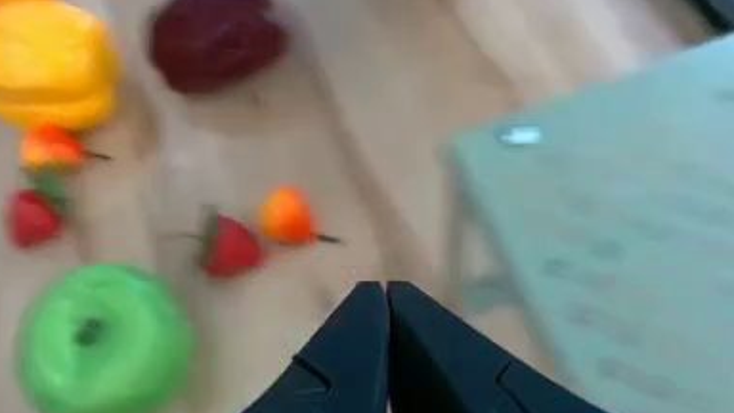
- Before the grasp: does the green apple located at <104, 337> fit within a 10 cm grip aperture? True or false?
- true
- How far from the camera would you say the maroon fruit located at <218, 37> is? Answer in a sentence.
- Relative to the camera, the maroon fruit located at <218, 37> sits at a depth of 35.4 cm.
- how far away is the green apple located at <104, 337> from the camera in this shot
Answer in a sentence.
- The camera is separated from the green apple located at <104, 337> by 26.6 cm.
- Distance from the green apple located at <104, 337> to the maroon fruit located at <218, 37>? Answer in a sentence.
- Between the maroon fruit located at <218, 37> and the green apple located at <104, 337>, the distance is 17.9 cm.
